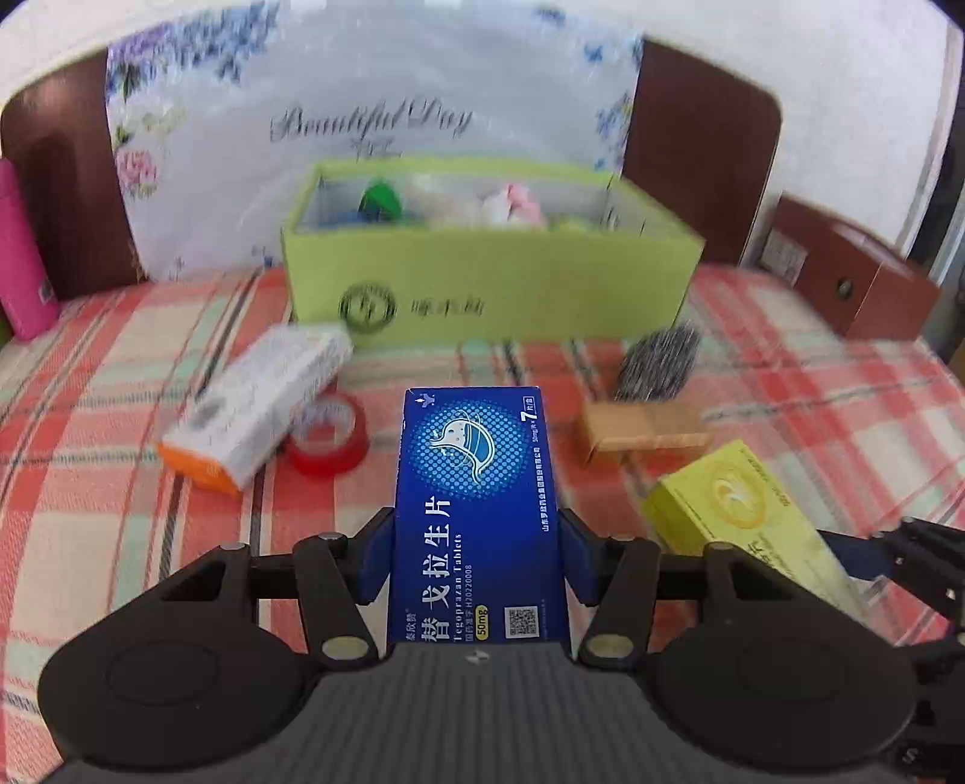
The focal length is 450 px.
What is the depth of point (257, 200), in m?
0.34
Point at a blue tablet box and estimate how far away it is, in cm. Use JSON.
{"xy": [477, 483], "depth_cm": 14.4}
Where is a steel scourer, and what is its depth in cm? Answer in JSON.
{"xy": [656, 360], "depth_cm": 26.5}
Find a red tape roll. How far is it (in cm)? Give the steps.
Position in the image: (329, 444)
Opposite edges: (298, 470), (363, 406)
Size in the image = √((363 - 298)² + (470 - 406)²) = 91 px
Actual size ≈ 4.8 cm
Distance from the camera = focal length × actual size / size in the image = 450 × 4.8 / 91 = 23.7 cm
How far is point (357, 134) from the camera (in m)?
0.32
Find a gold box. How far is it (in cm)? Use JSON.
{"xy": [643, 431], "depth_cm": 23.4}
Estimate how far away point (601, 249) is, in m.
0.26
